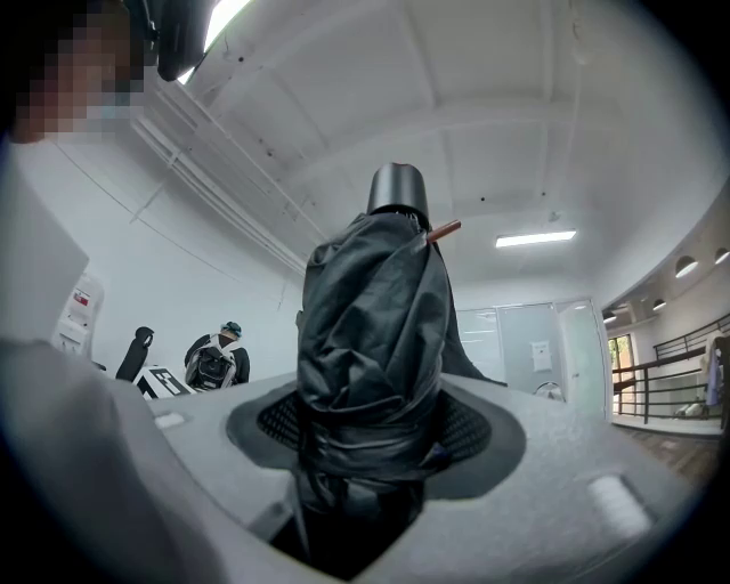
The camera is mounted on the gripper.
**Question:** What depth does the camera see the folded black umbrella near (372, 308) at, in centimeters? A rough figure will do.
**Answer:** 8

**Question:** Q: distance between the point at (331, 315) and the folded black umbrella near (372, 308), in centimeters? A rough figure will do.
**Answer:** 2

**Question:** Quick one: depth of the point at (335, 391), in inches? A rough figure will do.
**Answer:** 3

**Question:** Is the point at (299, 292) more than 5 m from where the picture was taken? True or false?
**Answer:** False.

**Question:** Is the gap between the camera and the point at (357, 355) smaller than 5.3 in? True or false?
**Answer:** True.

